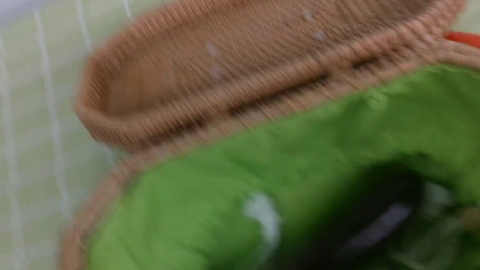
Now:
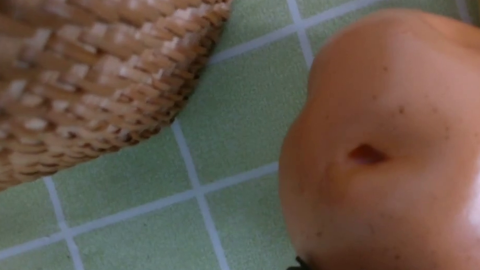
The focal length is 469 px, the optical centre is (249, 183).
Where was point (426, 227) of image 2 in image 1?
out of view
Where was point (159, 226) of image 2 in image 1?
out of view
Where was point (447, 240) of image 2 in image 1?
out of view
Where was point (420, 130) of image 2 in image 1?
out of view
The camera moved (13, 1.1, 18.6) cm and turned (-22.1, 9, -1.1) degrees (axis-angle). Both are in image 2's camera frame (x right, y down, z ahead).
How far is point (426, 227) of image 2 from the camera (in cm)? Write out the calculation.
Match in image 1: out of view, so can't triangulate
Depth ≈ 7.6 cm
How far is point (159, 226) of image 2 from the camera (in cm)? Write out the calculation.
Match in image 1: out of view, so can't triangulate
Depth ≈ 15.3 cm
